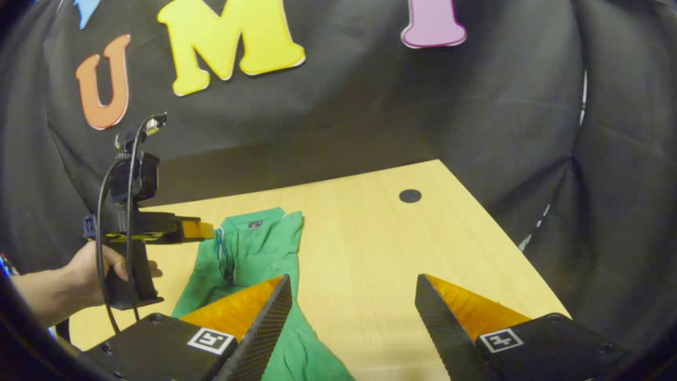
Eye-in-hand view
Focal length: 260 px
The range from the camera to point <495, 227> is 43.6 cm.
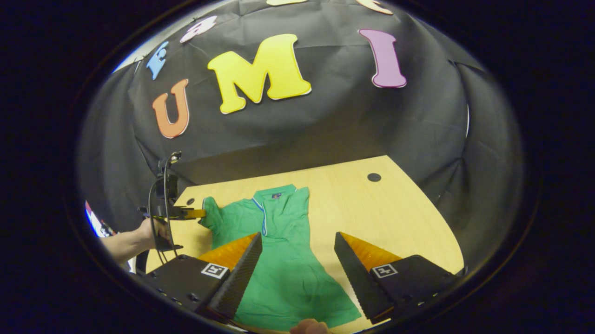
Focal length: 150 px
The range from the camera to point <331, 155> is 61.0 cm.
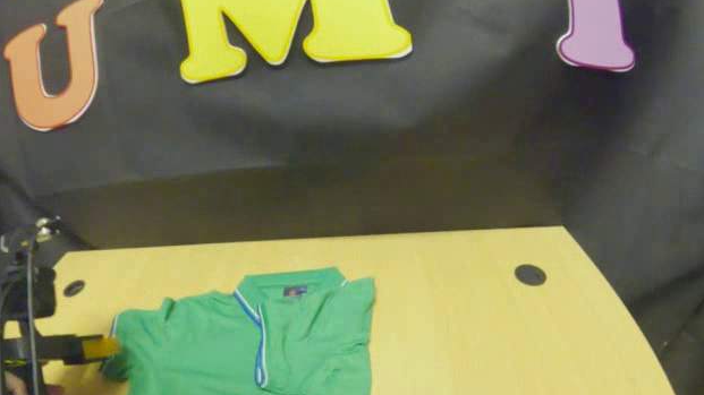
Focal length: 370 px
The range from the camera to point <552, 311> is 44.5 cm.
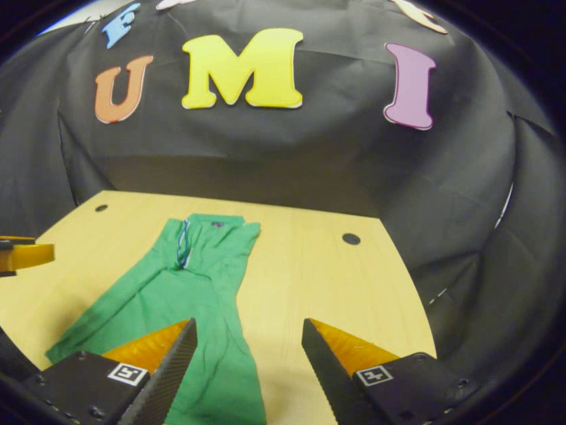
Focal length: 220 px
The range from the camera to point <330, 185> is 64.3 cm.
